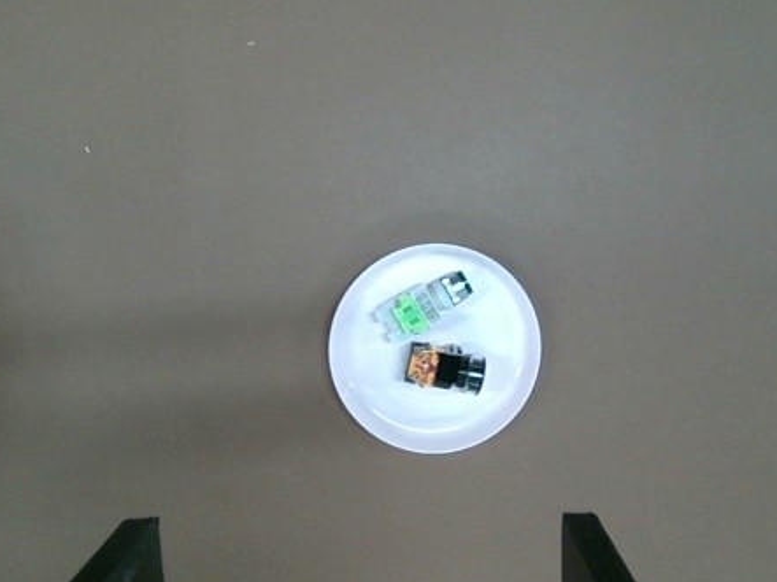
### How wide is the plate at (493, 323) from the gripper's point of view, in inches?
~7.3 in

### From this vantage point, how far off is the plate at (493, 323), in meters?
~0.604 m

